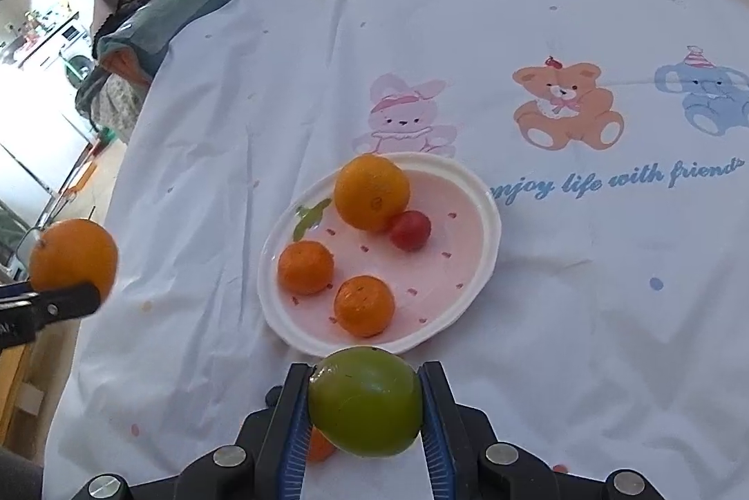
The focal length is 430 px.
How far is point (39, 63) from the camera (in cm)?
184.6
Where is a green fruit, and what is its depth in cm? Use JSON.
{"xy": [365, 393], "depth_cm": 10.2}
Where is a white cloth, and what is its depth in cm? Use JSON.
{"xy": [726, 333], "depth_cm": 19.4}
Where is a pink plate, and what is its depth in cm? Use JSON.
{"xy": [434, 283], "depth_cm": 31.5}
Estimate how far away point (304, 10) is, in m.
0.61
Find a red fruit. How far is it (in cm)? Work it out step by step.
Pixel: (411, 227)
Endpoints: (399, 248), (421, 212)
Span in pixels = √((421 - 399)² + (248 - 212)²) = 42 px
Physical span ≈ 3.3 cm
Depth = focal length × physical span / span in pixels = 430 × 3.3 / 42 = 33.8 cm
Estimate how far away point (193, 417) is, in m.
0.30
